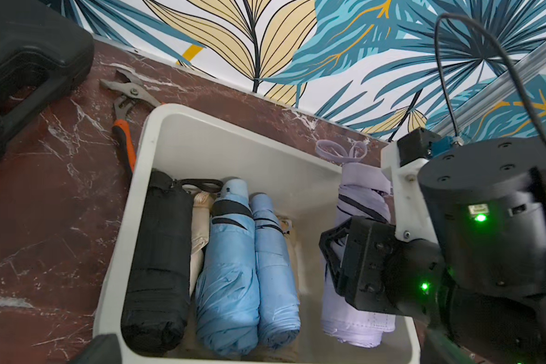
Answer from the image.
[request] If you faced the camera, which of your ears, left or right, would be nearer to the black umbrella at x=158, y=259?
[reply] Right
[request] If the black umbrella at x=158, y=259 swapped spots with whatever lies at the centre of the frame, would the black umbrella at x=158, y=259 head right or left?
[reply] Right
